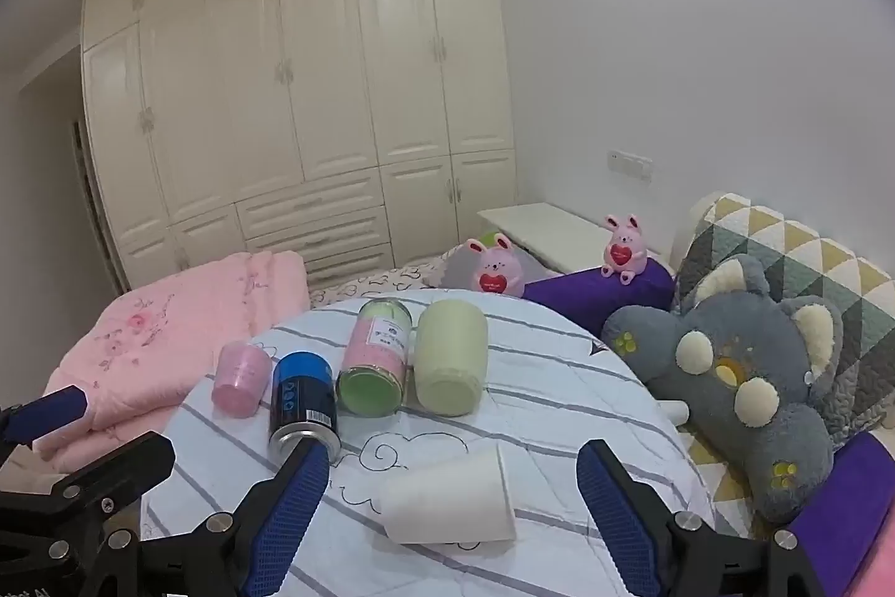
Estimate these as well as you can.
After exchanging the positions of the pale green cylinder located at (452, 335) and the white paper cup located at (459, 498), would the camera see the white paper cup located at (459, 498) as the nearer of the two?
Answer: no
In the OpenGL convention, where the camera looks down the negative z axis, which object has the more negative z value, the small pink cup located at (241, 377) or the white paper cup located at (459, 498)?
Answer: the small pink cup
Which direction, left or right as seen in the image, should the small pink cup located at (241, 377) be nudged to get it farther from the pale green cylinder located at (452, 335)?
Answer: left
If the white paper cup located at (459, 498) got shoved toward the small pink cup located at (241, 377), would it move to the right from the camera's view?
Answer: no
